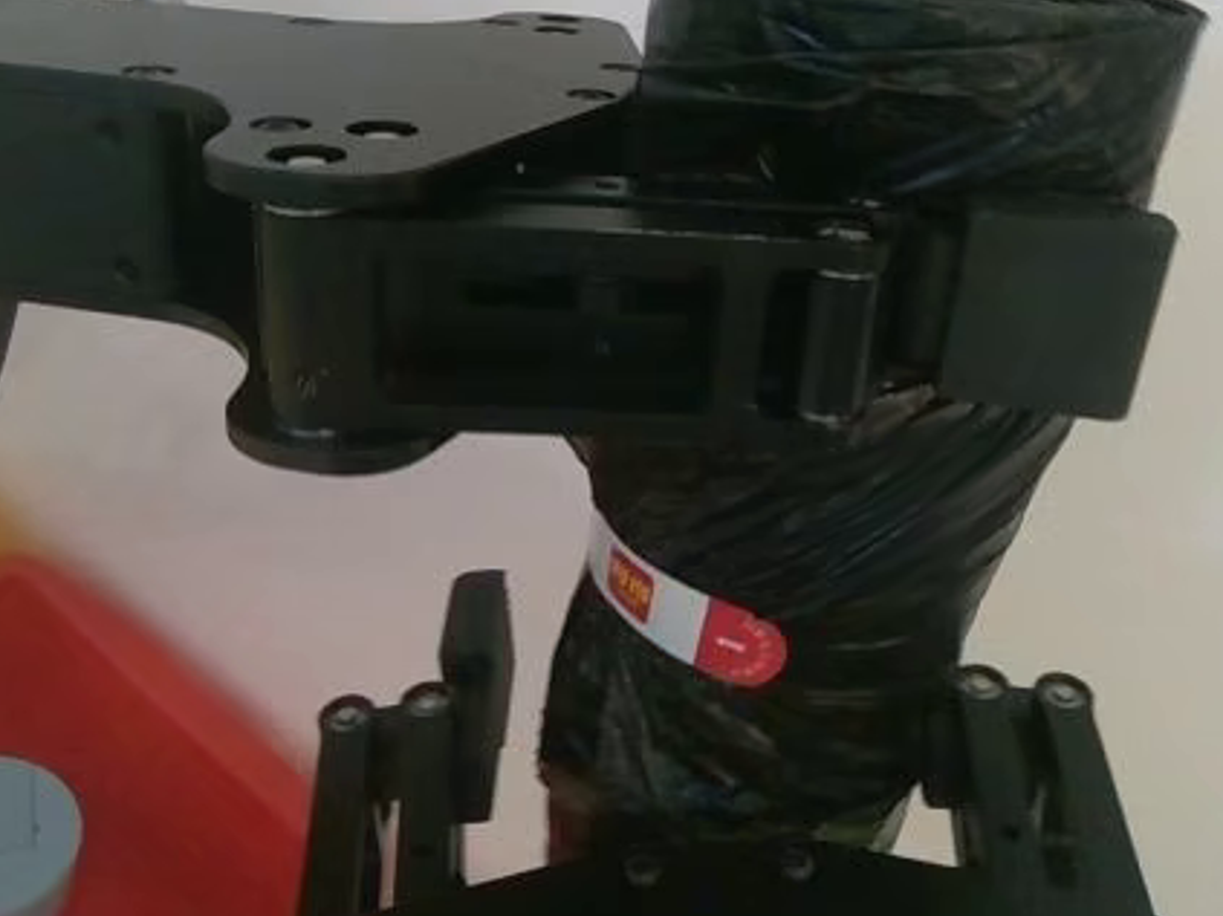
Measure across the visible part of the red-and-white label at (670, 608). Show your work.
Physical size ~ 2.8 cm
Opposite edges: (588, 558), (776, 673)
Size in the image = sqrt((776 - 588)**2 + (673 - 558)**2) = 220 px
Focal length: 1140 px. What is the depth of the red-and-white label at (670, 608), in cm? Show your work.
Distance from the camera = focal length * physical size / size in the image = 1140 * 2.8 / 220 = 14.5 cm
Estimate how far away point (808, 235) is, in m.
0.093
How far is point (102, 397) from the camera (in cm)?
38.6
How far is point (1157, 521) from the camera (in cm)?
24.8
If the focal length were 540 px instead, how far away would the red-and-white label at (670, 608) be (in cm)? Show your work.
Distance from the camera = focal length * physical size / size in the image = 540 * 2.8 / 220 = 6.9 cm
